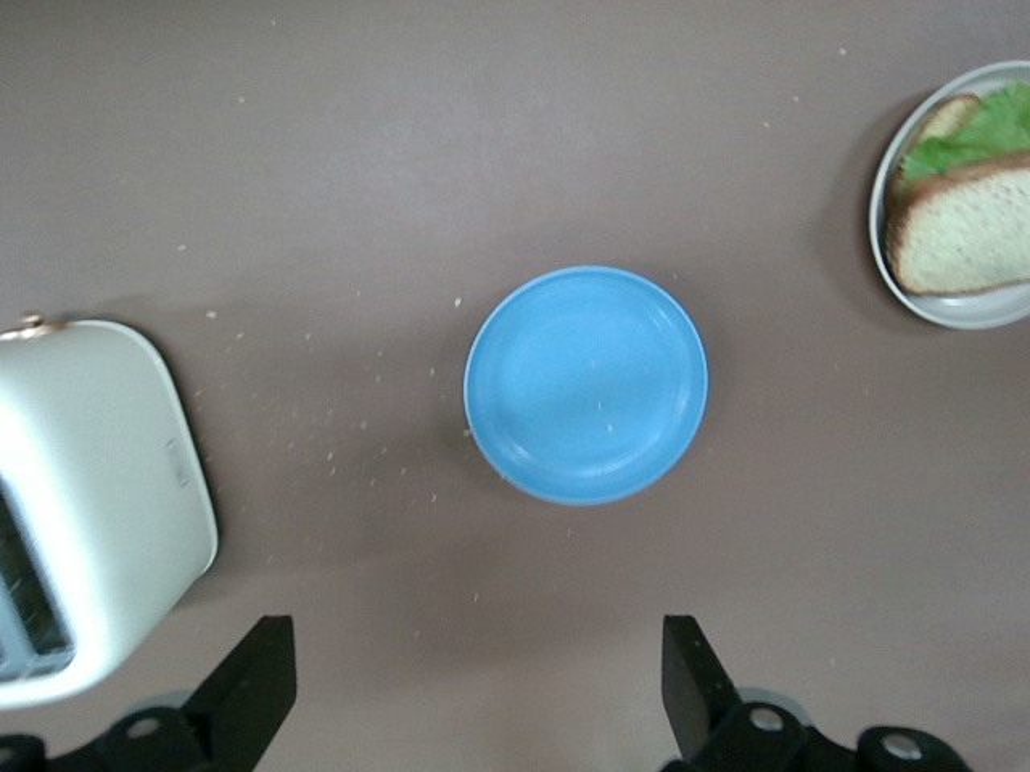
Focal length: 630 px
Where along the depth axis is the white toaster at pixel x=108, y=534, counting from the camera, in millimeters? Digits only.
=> 393
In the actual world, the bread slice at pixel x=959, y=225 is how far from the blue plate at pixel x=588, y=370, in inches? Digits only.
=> 12.1
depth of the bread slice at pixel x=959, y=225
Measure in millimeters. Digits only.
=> 480
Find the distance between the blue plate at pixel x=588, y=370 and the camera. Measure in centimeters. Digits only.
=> 52.2
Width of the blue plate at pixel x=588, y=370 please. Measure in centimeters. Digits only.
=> 19.9
